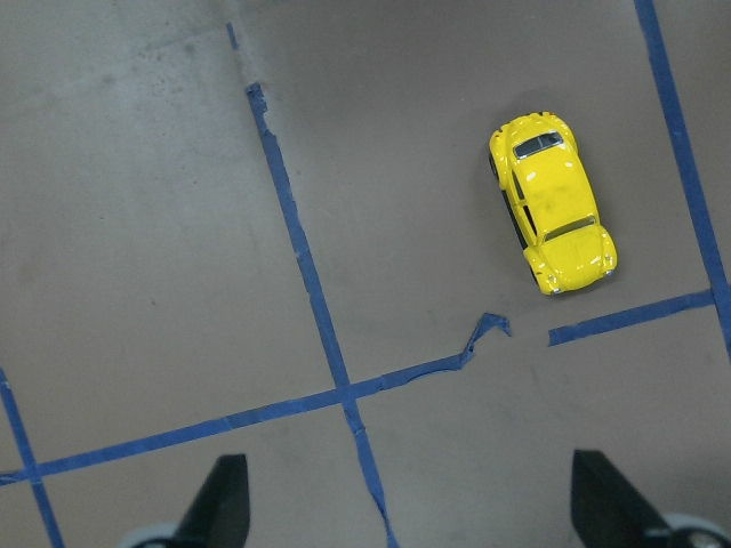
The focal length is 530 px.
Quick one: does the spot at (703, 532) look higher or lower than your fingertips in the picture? Lower.
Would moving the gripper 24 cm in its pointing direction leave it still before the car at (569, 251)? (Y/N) N.
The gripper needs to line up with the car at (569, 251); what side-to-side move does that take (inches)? Right by 4.0 in.
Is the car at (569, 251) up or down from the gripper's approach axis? Up.
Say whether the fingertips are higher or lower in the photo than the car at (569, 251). Lower.
